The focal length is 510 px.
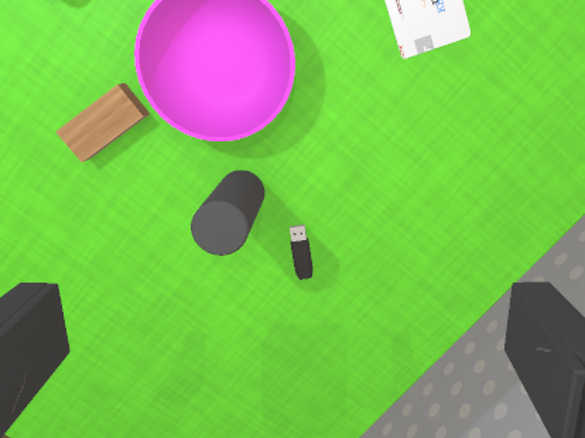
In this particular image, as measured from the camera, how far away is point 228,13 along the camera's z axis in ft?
1.197

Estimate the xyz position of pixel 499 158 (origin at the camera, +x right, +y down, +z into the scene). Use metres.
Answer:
(0.164, -0.048, 0.391)

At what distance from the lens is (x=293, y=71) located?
35.1 centimetres

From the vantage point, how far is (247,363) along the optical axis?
46.3 cm

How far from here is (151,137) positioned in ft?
1.327

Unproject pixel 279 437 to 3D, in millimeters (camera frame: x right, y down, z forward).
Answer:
(-11, 199, 485)

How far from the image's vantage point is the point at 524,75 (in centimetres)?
36.9

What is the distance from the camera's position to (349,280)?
0.432 meters

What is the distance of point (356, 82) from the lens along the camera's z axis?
1.247 feet

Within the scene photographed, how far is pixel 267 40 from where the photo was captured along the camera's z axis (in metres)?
0.367

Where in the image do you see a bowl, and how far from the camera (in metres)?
(215, 60), 0.379 metres

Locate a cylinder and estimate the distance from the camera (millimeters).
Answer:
[228, 214], 325 millimeters

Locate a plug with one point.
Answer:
(301,252)

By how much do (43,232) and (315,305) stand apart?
9.01 inches

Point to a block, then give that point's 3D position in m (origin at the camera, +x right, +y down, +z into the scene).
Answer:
(102, 122), at (-0.138, -0.072, 0.388)
